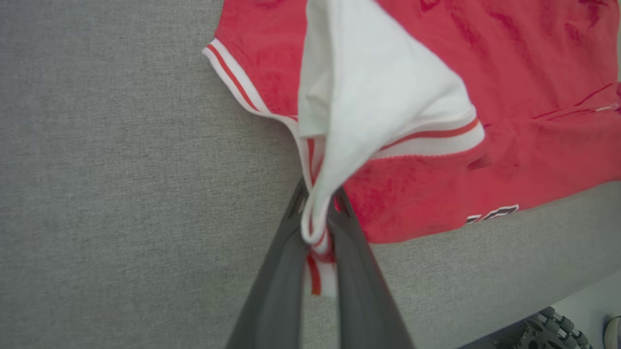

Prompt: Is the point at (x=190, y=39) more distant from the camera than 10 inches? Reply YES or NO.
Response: NO

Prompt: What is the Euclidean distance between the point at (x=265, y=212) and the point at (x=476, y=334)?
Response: 7.7 inches

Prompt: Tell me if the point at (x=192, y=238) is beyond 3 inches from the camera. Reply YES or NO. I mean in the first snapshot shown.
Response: YES

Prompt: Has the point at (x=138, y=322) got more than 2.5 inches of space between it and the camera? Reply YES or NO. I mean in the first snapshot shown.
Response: YES

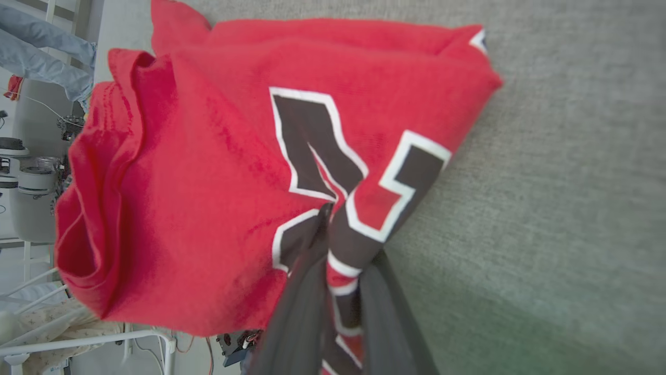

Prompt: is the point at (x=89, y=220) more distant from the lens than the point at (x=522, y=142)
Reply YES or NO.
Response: YES

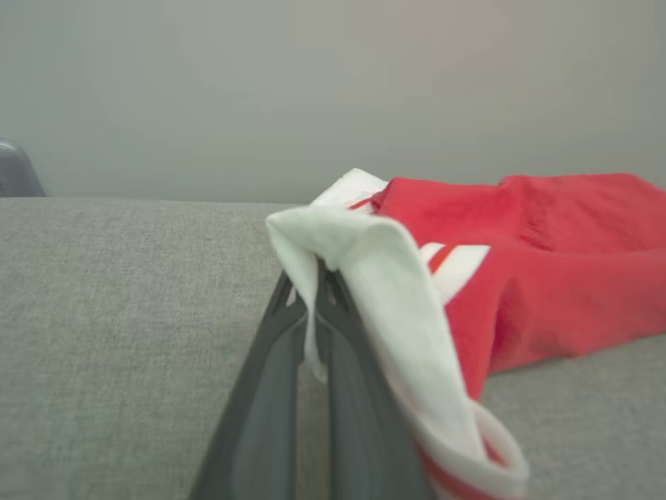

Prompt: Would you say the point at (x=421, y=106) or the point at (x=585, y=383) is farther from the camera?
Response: the point at (x=421, y=106)

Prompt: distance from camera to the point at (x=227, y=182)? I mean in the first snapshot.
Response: 5.8 inches

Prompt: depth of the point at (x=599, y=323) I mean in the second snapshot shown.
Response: 2.5 inches

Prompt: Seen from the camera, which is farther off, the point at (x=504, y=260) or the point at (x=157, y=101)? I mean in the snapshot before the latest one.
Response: the point at (x=157, y=101)

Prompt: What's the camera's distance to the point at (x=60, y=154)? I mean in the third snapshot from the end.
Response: 5.1 inches

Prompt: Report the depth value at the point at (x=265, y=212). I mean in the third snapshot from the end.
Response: 5.9 inches

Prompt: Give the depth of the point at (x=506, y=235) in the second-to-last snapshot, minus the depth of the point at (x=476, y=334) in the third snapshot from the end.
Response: -4.1 inches

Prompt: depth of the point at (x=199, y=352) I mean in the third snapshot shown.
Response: 5.3 inches

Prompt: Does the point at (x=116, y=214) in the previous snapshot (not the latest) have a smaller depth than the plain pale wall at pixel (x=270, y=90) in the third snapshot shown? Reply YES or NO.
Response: YES

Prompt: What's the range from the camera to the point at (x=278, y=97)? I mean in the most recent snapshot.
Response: 14.2 inches

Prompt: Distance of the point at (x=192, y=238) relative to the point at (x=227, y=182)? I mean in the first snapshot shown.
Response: 1.5 inches

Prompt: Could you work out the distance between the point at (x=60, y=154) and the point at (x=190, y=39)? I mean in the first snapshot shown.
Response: 4.1 inches

